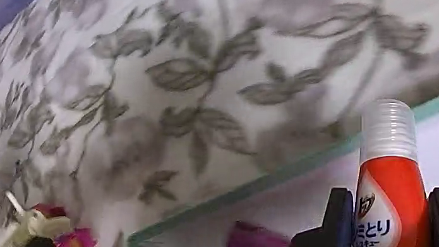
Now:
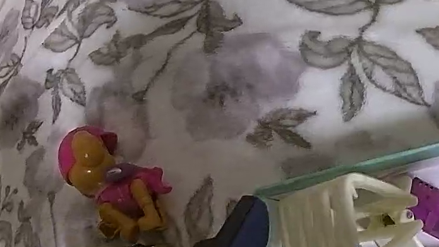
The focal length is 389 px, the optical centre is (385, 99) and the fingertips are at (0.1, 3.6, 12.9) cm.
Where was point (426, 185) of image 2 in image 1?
[244, 222]
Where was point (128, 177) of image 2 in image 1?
[67, 238]
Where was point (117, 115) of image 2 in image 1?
[62, 192]
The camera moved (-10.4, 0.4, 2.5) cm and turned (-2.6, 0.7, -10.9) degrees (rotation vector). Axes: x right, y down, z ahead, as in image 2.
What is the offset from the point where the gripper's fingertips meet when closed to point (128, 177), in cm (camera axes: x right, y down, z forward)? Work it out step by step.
Same point in image 1: (67, 238)
Lens distortion: too large to triangulate
Estimated depth ≈ 16.2 cm
Right of the camera ≈ -13.0 cm
Down from the camera ≈ 3.9 cm
From the fingertips = (right, down, depth) − fingertips = (-13.0, 3.9, 16.2) − (0.1, 3.6, 12.9) = (-13.1, 0.3, 3.3) cm
Between the fingers? no
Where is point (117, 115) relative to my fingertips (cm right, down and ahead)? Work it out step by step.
Same point in image 1: (62, 192)
Lens distortion: too large to triangulate
Estimated depth ≈ 19.6 cm
Right of the camera ≈ -16.3 cm
Down from the camera ≈ 1.0 cm
From the fingertips = (right, down, depth) − fingertips = (-16.3, 1.0, 19.6) − (0.1, 3.6, 12.9) = (-16.4, -2.6, 6.7) cm
Between the fingers? no
